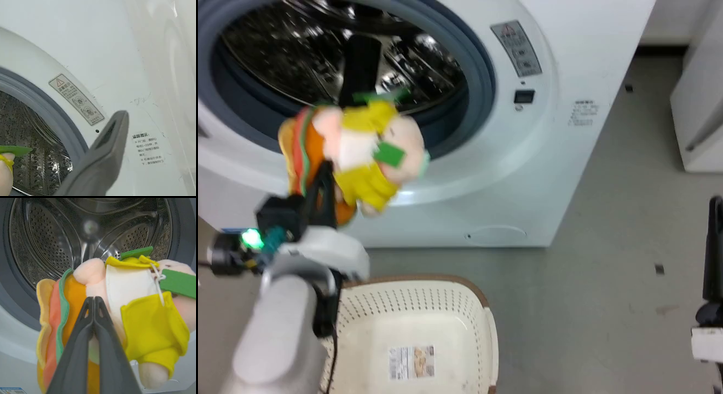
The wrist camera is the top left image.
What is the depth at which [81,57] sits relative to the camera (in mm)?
290

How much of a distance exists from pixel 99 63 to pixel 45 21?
3.00 inches

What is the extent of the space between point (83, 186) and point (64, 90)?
0.881ft

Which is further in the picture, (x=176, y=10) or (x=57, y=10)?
(x=176, y=10)

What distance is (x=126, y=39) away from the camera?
259mm

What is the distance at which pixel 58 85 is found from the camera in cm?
34.0

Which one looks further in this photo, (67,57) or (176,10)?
(176,10)

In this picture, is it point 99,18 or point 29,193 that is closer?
point 99,18

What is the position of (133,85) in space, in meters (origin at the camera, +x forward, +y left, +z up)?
(0.273, -0.040, 0.015)

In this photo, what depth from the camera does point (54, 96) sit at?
1.152 feet

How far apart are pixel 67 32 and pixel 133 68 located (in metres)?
0.084

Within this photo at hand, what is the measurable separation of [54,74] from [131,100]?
114mm

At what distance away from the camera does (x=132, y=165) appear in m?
0.312

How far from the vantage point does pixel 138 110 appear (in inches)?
11.08

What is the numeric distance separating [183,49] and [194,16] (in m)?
0.157

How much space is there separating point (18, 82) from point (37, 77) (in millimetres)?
31

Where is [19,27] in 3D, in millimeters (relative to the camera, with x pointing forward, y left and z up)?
(312, 88, 83)

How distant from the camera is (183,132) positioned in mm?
362

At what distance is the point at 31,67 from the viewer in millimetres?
349

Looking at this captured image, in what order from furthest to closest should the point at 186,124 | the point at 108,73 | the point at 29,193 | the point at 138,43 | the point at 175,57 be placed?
1. the point at 29,193
2. the point at 175,57
3. the point at 186,124
4. the point at 108,73
5. the point at 138,43

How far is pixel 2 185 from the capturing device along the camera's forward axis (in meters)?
0.336

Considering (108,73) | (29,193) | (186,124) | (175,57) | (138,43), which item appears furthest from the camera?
(29,193)

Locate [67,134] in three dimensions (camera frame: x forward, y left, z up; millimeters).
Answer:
(361, 41, -52)
